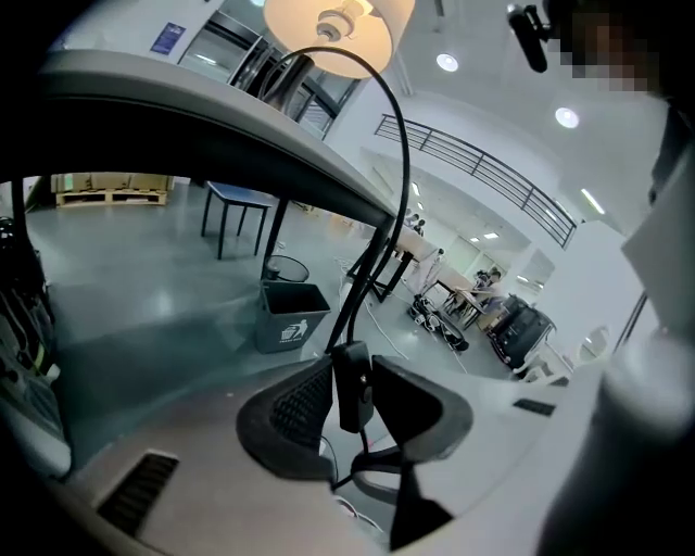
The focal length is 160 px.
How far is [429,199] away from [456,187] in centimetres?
176.2

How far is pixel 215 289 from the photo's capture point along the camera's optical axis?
744 millimetres

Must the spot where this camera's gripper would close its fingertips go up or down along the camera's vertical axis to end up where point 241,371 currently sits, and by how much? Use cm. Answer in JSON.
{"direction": "down", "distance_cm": 32.0}

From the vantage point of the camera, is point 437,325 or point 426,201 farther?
point 426,201

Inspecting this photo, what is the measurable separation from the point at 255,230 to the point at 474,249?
6101mm

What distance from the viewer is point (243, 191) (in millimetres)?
1031

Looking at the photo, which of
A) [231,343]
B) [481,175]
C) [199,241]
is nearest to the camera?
[231,343]

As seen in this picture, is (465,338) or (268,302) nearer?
(268,302)

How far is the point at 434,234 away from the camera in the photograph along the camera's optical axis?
5.318 metres

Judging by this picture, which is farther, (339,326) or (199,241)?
(199,241)

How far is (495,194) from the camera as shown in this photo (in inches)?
117.15

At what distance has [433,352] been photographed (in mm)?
1305

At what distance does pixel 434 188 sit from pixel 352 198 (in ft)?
17.454

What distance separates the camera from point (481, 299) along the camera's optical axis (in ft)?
7.151

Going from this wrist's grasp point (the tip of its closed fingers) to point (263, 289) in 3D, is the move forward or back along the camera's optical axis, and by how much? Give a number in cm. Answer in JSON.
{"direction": "forward", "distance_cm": 44.6}

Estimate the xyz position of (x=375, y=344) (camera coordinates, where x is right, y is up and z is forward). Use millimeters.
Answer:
(170, -468, 1060)

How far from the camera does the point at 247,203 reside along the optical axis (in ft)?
2.988

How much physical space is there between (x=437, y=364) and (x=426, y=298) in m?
0.798

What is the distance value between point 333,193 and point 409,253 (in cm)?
131.7

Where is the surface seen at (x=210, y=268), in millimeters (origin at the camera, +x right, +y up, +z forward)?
(-854, 45, 825)

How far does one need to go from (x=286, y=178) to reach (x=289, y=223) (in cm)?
240.5

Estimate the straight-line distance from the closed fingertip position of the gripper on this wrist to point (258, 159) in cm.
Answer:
19.3

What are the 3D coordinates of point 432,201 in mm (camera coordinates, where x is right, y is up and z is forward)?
(2825, 2563, 5006)

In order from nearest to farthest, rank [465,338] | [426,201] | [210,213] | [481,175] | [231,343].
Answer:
[231,343]
[210,213]
[465,338]
[481,175]
[426,201]

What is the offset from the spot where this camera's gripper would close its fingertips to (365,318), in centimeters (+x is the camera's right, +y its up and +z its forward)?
(11.2, -28.4, 115.7)

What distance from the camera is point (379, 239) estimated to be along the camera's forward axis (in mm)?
514

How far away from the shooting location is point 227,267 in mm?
918
